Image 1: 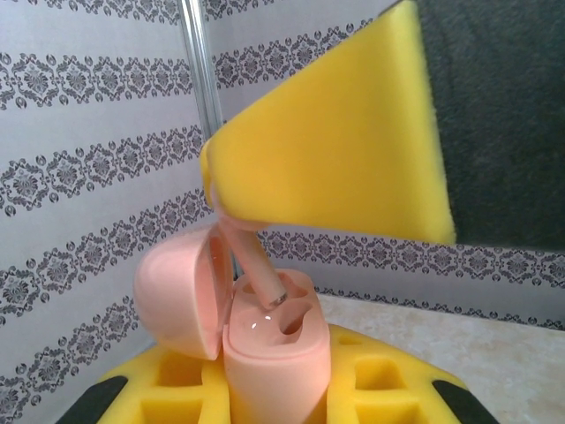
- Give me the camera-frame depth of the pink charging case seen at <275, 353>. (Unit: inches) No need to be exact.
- roughly 2 inches
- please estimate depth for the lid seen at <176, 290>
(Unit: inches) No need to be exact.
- roughly 2 inches
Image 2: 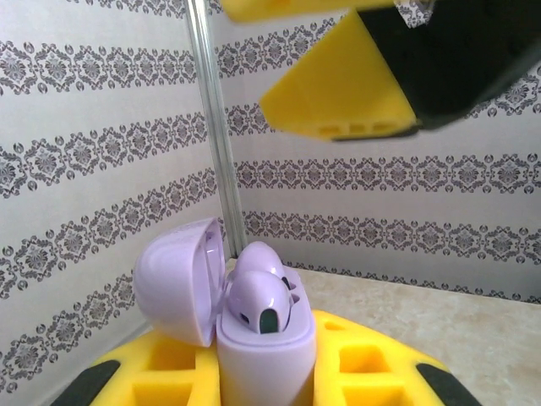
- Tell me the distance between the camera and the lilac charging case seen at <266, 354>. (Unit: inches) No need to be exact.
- roughly 2 inches
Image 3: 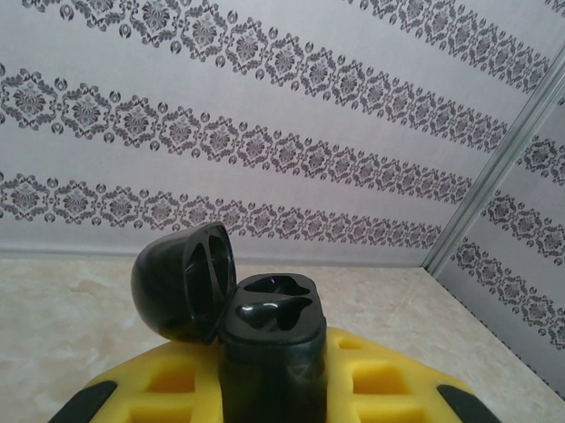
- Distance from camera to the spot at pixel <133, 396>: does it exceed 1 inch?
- yes
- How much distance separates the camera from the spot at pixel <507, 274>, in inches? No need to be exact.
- roughly 31 inches
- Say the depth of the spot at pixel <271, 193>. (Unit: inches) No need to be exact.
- roughly 25 inches
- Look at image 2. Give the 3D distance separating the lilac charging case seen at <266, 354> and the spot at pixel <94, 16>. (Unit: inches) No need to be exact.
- roughly 27 inches
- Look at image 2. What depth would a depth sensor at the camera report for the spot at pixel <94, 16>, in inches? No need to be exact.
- roughly 22 inches
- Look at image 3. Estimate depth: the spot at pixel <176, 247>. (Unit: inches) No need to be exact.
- roughly 3 inches
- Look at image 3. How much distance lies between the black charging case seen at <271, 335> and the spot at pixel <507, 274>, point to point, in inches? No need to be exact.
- roughly 35 inches
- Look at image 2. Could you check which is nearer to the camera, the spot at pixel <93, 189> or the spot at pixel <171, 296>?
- the spot at pixel <171, 296>
